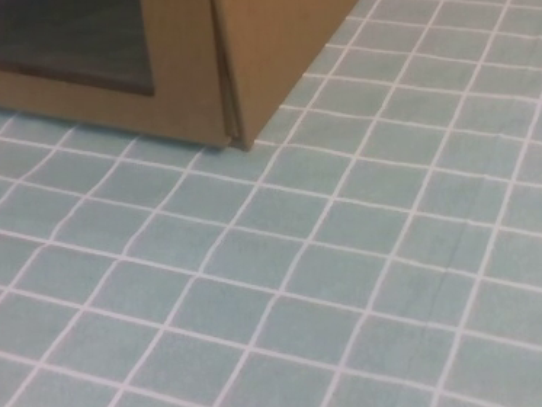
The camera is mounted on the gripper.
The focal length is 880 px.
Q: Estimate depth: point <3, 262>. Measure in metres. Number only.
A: 0.504
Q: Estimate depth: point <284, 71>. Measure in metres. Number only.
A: 0.584
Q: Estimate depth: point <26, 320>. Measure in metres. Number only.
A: 0.466
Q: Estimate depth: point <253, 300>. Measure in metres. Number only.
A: 0.455
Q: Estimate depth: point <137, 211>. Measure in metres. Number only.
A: 0.524
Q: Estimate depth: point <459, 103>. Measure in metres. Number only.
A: 0.567
